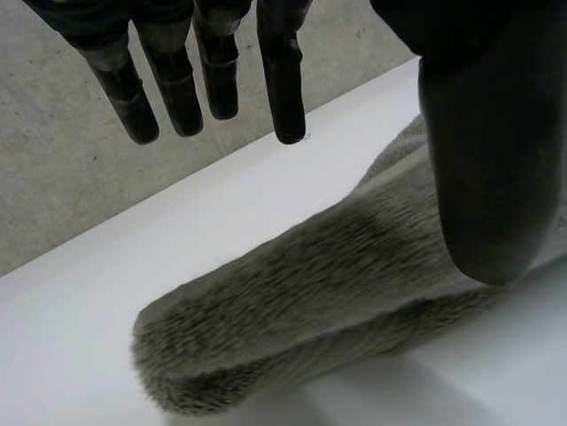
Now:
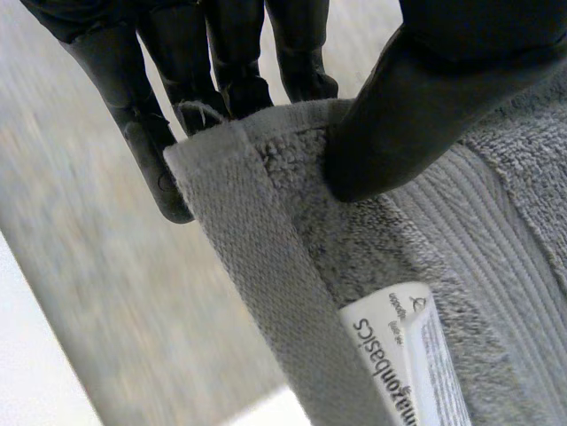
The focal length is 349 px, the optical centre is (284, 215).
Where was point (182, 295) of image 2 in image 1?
out of view
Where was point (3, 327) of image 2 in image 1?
out of view
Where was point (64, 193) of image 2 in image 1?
out of view
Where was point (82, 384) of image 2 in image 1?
out of view
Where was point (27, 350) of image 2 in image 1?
out of view
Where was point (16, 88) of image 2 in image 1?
out of view
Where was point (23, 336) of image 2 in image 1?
out of view
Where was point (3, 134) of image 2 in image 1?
out of view
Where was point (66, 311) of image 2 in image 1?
out of view
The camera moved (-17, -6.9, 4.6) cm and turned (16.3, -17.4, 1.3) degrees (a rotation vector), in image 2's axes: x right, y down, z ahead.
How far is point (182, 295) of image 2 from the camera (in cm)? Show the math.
Match in image 1: out of view, so can't triangulate
Depth ≈ 55.6 cm
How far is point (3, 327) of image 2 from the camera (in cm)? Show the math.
Match in image 1: out of view, so can't triangulate
Depth ≈ 48.6 cm
